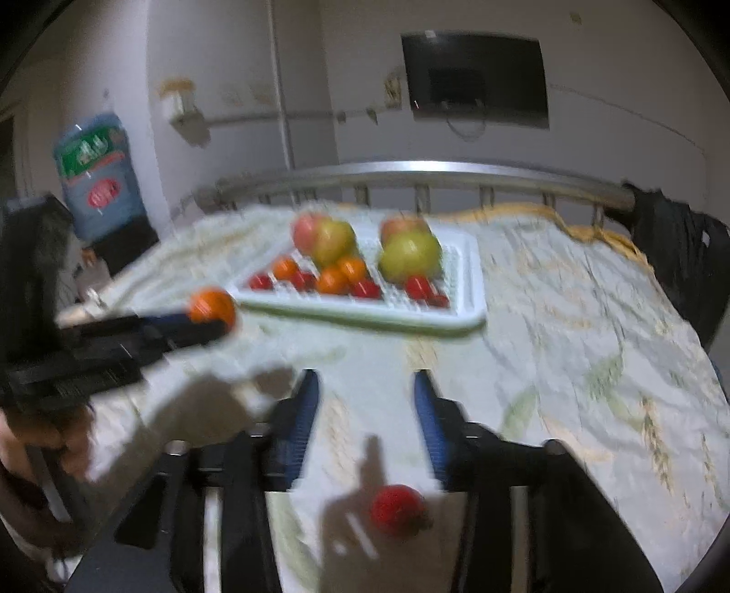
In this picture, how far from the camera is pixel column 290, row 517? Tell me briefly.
About 5.6 inches.
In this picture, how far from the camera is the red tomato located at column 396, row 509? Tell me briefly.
About 5.1 inches.
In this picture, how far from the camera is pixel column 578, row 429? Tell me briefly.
About 6.3 inches.
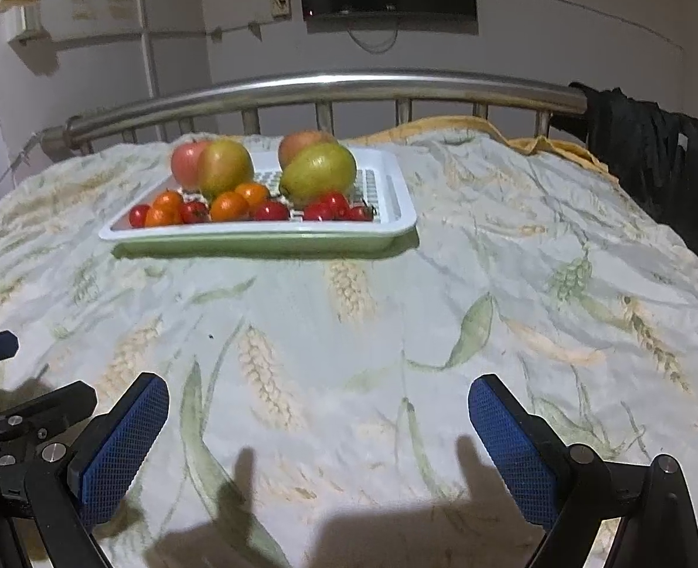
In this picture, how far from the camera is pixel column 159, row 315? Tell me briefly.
About 9.7 inches.
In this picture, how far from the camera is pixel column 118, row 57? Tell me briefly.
About 31.4 inches.
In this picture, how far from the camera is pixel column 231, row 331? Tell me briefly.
About 9.3 inches.
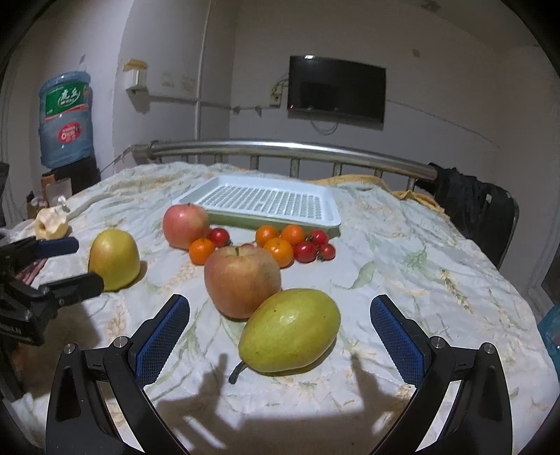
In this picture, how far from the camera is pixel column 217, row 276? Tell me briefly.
About 7.1 inches.
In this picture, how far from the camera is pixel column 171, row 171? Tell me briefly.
About 24.5 inches.
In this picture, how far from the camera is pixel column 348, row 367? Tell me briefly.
About 6.0 inches.
